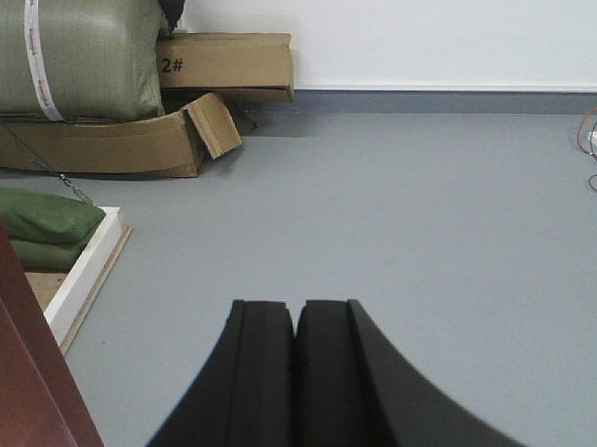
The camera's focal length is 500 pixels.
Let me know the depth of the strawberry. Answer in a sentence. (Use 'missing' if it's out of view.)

missing

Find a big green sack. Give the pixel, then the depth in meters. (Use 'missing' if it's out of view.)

<69, 49>, 1.58 m

